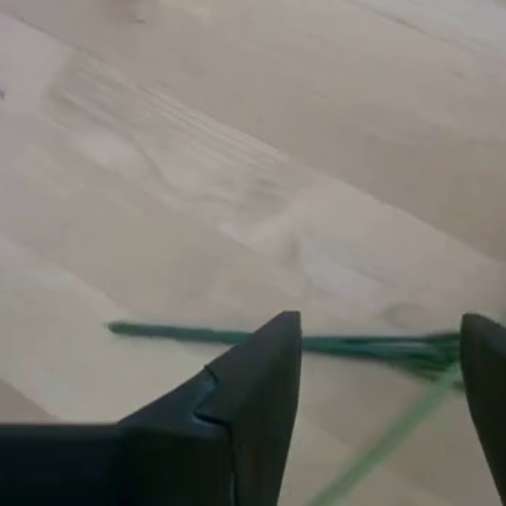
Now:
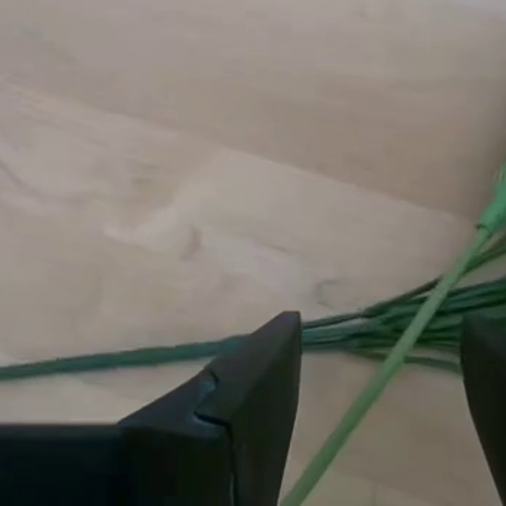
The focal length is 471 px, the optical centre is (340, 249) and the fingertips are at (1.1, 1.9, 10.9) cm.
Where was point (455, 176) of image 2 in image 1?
out of view
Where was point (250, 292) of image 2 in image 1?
[333, 302]
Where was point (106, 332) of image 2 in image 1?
[213, 313]
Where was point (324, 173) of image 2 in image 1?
[409, 212]
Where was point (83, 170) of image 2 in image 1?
[211, 176]
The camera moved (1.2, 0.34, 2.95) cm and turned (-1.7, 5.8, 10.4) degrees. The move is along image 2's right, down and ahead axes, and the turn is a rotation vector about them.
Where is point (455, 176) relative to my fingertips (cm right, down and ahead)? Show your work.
Match in image 1: out of view, so can't triangulate
Estimated depth: about 17.8 cm
Right of the camera = (x - centre x) * depth / focal length = (455 - 340) * 17.8 / 471 = 4.3 cm
Down from the camera = (y - centre y) * depth / focal length = (176 - 249) * 17.8 / 471 = -2.8 cm
From the fingertips = (right, down, depth) - fingertips = (4.3, -2.8, 17.8) - (1.1, 1.9, 10.9) = (3.2, -4.7, 6.9) cm
Between the fingers? no
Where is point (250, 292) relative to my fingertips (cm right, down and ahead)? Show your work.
Match in image 1: (333, 302)
Lens distortion: small
Corrected for the turn = (333, 302) rotated by (1.7, -5.8, -10.4) degrees = (294, 293)
Shift in x = 294 - 250 = 44 px
Pixels from centre = 294 - 340 = -46 px
Depth = (focal length * move right - pixels from centre * move ahead) / shift = (471 * 1.2 - (-46) * 2.95) / 44 = (565.2 - (-135.7)) / 44 = 700.9 / 44 = 15.9 cm
Right of the camera = (x - centre x) * depth / focal length = (250 - 340) * 15.9 / 471 = -3.0 cm
Down from the camera = (y - centre y) * depth / focal length = (292 - 249) * 15.9 / 471 = 1.5 cm
From the fingertips = (right, down, depth) - fingertips = (-3.0, 1.5, 15.9) - (1.1, 1.9, 10.9) = (-4.1, -0.4, 5.0) cm
Between the fingers? no
